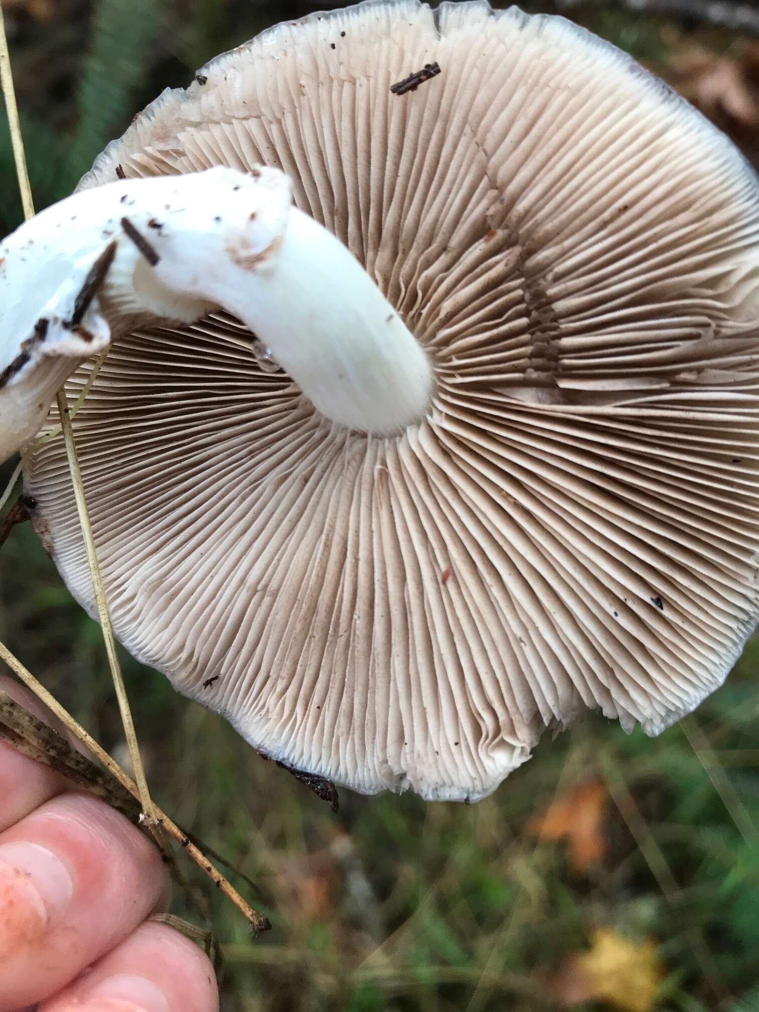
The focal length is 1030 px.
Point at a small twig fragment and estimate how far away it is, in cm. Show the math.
Location: (92, 283)
Edge pixels: (71, 326), (114, 239)
Apparent size = sqrt((114 - 71)^2 + (326 - 239)^2) = 97 px
Real size ≈ 1.3 cm
Depth = focal length * real size / apparent size = 1030 * 1.3 / 97 = 13.8 cm
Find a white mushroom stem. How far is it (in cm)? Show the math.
Location: (332, 330)
Edge pixels: (271, 253), (413, 421)
Apparent size = sqrt((413 - 271)^2 + (421 - 253)^2) = 220 px
Real size ≈ 2.9 cm
Depth = focal length * real size / apparent size = 1030 * 2.9 / 220 = 13.6 cm
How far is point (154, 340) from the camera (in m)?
0.16
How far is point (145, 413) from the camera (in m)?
0.16
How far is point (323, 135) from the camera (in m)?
0.14
